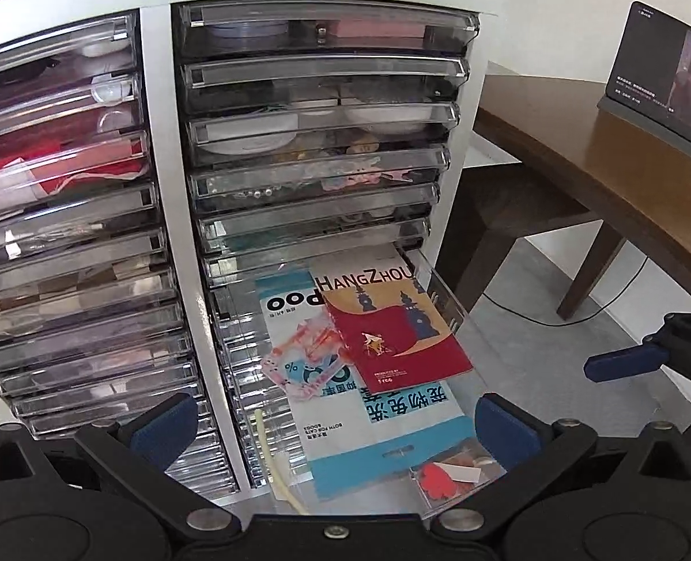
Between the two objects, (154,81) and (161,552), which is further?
(154,81)

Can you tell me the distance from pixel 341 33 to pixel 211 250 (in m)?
0.209

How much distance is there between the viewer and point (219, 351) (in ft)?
1.471

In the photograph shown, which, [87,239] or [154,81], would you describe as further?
[87,239]

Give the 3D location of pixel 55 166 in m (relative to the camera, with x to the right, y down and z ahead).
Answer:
(-0.204, -0.082, 0.246)

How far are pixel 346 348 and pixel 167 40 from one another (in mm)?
297

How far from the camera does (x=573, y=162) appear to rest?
0.318 meters

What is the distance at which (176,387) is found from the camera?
0.461m

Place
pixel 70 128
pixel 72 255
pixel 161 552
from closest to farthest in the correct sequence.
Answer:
1. pixel 161 552
2. pixel 70 128
3. pixel 72 255

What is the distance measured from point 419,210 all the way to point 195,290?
236 millimetres

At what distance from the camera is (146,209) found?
0.308 metres

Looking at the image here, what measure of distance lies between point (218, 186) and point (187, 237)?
0.053 metres

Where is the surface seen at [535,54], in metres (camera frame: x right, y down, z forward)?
(0.574, -0.683, 1.077)

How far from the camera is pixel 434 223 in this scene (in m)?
0.446

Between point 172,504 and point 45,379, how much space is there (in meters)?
0.426

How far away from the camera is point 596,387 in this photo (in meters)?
1.044

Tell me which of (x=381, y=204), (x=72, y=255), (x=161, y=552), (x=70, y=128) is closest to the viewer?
(x=161, y=552)

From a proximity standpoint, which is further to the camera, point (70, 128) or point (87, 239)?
point (87, 239)

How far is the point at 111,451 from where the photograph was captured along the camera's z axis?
7.5 cm

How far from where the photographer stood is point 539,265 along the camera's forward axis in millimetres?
1337

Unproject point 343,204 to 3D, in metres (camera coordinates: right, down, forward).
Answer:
(-0.002, -0.069, 0.383)

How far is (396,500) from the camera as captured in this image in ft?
1.002

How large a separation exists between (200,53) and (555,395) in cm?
111.8
